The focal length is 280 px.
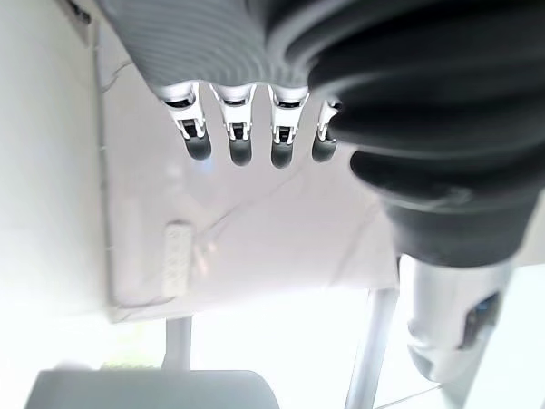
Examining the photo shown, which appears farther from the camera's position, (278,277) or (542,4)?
(278,277)

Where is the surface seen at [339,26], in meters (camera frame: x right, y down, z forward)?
(0.015, -0.040, 0.066)

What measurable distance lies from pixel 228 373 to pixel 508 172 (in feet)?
0.536

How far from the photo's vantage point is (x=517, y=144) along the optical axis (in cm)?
9.0

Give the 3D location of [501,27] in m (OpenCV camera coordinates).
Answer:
(0.057, -0.044, 0.070)

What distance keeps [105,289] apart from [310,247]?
637mm

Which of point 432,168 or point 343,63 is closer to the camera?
point 343,63

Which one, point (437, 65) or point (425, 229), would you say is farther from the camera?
point (425, 229)

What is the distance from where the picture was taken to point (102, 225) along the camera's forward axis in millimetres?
702

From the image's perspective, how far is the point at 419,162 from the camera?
0.115 metres

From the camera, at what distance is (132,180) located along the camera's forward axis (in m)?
0.729

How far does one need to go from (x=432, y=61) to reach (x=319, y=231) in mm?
959

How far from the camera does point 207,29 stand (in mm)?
77

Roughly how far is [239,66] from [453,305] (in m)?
0.164

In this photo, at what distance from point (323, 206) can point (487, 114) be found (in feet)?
2.974

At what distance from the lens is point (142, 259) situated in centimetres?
77.5

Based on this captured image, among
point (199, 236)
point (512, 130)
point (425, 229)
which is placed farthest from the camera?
point (199, 236)

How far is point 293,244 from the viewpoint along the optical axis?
0.971m

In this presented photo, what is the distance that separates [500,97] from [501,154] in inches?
0.96

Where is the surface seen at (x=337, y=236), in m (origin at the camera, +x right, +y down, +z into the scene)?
(0.242, 0.122, 1.040)

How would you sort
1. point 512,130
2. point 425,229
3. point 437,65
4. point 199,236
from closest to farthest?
point 437,65 → point 512,130 → point 425,229 → point 199,236

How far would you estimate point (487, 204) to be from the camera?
0.110 m

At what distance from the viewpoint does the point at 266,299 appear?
978 millimetres
